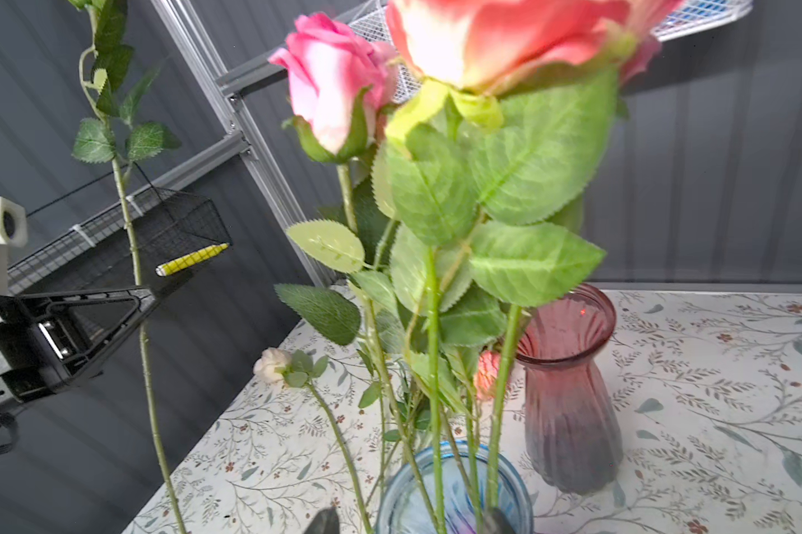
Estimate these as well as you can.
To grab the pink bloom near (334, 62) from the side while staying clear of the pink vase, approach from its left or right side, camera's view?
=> Left
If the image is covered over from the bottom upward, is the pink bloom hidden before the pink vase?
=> No
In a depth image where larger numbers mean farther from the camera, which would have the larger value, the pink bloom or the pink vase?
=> The pink vase
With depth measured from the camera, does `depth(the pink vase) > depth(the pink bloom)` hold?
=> Yes
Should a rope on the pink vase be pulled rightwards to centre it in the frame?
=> No
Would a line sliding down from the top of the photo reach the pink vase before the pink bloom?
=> No
